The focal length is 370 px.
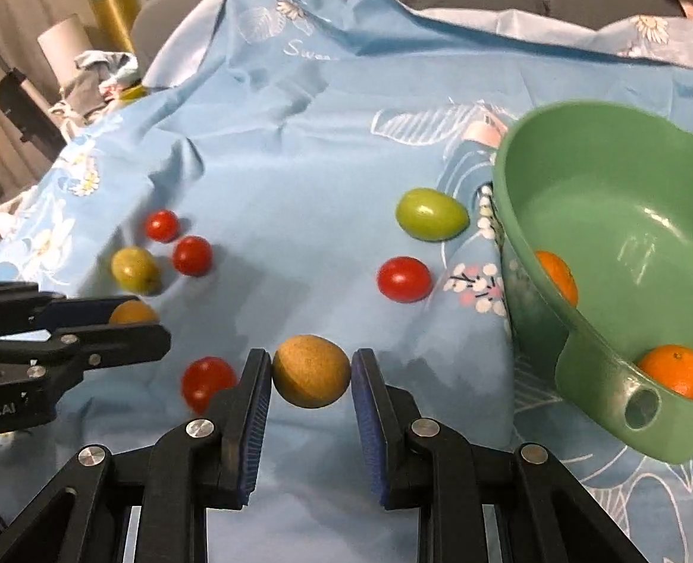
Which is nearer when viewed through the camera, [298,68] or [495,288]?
[495,288]

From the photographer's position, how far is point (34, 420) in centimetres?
7.3

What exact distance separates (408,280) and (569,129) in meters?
0.143

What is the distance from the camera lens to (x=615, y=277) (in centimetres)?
18.4

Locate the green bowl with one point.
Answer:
[671, 428]

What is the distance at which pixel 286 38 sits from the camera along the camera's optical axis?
481 mm

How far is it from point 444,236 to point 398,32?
39.7cm

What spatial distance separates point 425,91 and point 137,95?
626mm

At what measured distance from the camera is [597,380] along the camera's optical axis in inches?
3.69

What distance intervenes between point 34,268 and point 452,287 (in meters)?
0.402

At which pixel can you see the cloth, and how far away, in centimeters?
[313,143], 30.3 centimeters

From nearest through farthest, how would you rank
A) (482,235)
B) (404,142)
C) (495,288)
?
(495,288)
(482,235)
(404,142)

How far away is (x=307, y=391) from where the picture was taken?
11.3 cm

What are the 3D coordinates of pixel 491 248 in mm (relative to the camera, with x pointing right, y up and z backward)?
(75, 17, -180)

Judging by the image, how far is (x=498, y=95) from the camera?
33.1cm

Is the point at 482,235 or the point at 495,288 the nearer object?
the point at 495,288

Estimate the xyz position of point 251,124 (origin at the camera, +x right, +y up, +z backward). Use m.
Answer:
(-0.088, 0.149, -0.317)

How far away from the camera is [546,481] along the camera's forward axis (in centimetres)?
6.0

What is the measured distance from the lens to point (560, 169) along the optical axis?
20.1 cm
